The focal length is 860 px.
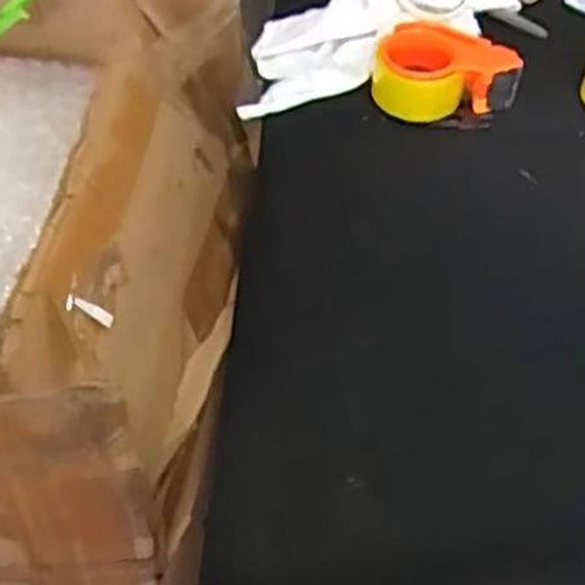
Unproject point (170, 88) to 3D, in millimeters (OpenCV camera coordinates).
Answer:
(-138, -231, 982)

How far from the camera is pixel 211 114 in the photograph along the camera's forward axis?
1.084 metres

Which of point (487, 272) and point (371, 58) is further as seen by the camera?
point (371, 58)

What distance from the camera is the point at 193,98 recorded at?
3.561 ft

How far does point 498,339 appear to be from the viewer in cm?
79.5

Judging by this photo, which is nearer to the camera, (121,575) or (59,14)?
(121,575)

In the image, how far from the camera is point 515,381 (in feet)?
2.594

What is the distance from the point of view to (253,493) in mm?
828

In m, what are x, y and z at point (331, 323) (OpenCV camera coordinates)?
(0.039, 0.031, 0.864)

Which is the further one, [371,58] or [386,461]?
[371,58]

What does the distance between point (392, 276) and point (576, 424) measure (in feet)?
0.728

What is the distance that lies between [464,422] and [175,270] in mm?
331

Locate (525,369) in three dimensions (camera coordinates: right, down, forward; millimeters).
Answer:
(215, 71, 790)

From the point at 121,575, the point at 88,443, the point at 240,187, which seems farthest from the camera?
the point at 240,187

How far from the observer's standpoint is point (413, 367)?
0.818 metres

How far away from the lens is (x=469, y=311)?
2.656ft

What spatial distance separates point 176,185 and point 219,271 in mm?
106

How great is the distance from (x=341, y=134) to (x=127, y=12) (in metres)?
0.320

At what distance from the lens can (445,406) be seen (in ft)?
2.628

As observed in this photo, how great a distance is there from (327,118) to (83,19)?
0.362 metres

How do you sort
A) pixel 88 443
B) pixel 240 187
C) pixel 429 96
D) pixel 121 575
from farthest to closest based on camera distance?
pixel 240 187, pixel 429 96, pixel 121 575, pixel 88 443

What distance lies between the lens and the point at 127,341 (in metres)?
0.805

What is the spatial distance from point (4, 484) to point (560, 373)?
1.592 ft
